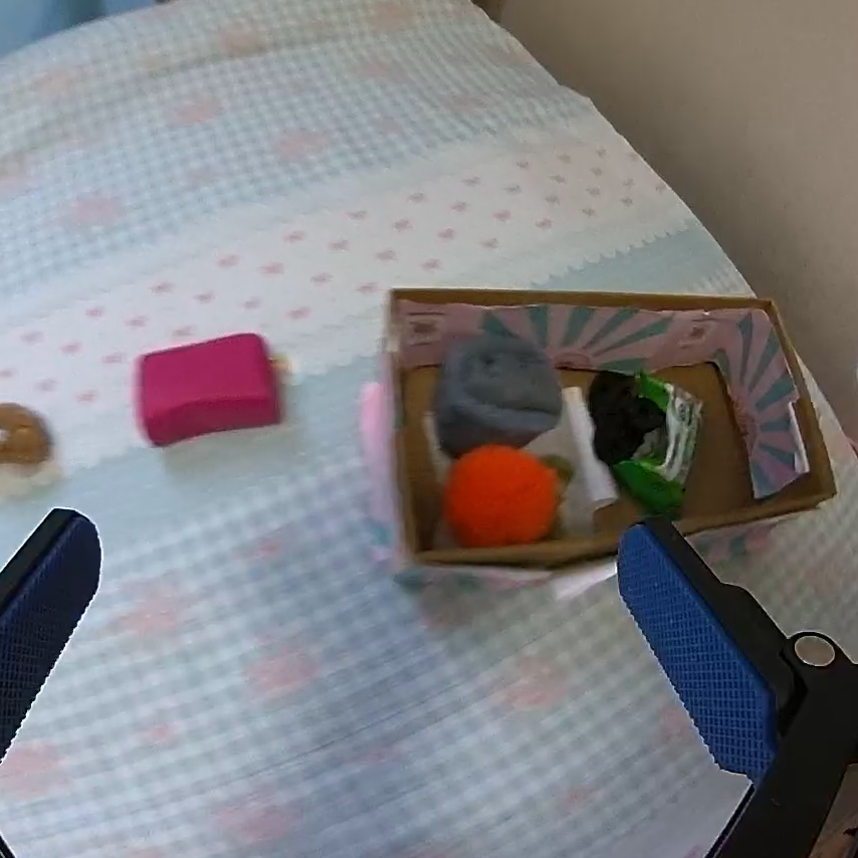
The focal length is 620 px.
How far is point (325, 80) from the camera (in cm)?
64.3
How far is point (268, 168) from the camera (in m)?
0.57
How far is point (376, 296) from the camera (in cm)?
50.3
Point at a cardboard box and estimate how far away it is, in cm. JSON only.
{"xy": [720, 495], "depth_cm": 43.4}
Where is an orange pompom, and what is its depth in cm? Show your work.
Pixel: (502, 495)
Edges: (443, 495), (560, 495)
Size in the image = 560 - 443 = 117 px
Real size ~ 7.6 cm
Distance = focal length * real size / size in the image = 620 * 7.6 / 117 = 40.3 cm
